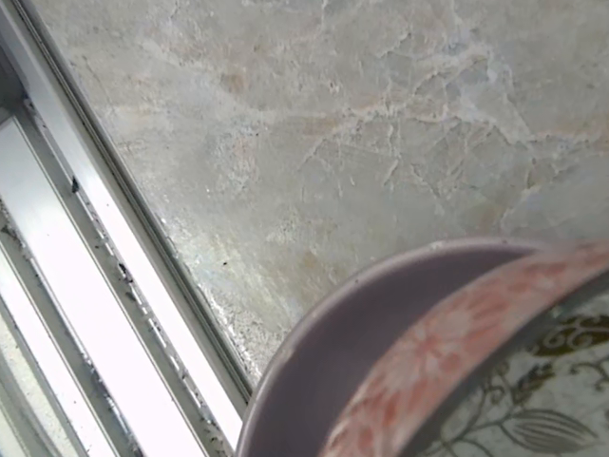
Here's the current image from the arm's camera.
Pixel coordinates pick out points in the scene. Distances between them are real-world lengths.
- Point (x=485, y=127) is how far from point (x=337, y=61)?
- 5.8 centimetres
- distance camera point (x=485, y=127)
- 22.6 centimetres
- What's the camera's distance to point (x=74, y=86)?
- 24.9 centimetres
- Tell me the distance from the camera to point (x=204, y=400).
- 23.7 centimetres
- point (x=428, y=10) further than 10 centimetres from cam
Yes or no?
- Yes
